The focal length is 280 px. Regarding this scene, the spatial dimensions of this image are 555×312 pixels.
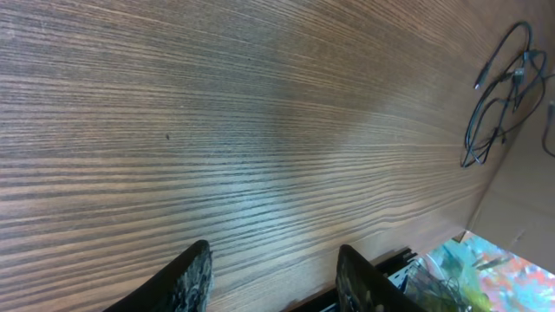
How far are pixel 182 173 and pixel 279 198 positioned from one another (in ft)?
0.325

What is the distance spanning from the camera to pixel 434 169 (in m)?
0.462

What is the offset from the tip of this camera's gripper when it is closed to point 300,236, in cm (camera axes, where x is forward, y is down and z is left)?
(20.9, 5.2, -2.5)

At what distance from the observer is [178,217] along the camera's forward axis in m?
0.200

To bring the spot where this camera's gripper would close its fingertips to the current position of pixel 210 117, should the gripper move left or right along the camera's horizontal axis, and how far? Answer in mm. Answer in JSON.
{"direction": "left", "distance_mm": 43}

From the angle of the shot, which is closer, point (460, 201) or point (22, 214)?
point (22, 214)

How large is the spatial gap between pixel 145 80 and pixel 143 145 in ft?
0.124

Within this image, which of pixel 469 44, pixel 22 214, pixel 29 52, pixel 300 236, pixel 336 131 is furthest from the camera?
pixel 469 44

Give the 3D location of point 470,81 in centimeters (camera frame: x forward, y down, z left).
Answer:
(40.8, -11.1, -28.2)

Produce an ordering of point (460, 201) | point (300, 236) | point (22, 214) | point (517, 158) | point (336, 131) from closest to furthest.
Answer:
point (22, 214)
point (336, 131)
point (300, 236)
point (460, 201)
point (517, 158)

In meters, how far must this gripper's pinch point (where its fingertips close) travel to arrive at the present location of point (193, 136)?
0.112

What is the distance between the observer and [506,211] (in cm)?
73.9

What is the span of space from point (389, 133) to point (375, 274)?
0.937 ft

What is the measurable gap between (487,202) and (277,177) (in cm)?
78.9

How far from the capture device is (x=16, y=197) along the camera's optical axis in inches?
5.42

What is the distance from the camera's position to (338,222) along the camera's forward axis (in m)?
0.343

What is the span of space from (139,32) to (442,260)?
274.3 cm

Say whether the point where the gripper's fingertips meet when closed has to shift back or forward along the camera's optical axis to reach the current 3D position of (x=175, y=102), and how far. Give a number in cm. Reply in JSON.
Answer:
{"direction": "forward", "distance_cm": 7.0}

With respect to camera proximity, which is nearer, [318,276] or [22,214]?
[22,214]

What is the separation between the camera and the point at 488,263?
6.766ft

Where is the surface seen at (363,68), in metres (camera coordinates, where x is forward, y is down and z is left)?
(0.255, -0.081, -0.078)

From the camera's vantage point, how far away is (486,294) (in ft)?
6.749

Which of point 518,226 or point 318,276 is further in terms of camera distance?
point 518,226

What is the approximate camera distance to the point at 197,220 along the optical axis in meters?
0.211

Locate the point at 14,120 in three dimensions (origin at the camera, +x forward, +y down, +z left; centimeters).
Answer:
(12.6, -1.6, 11.9)

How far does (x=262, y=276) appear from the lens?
29.2 centimetres

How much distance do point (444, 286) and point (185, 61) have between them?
2.672m
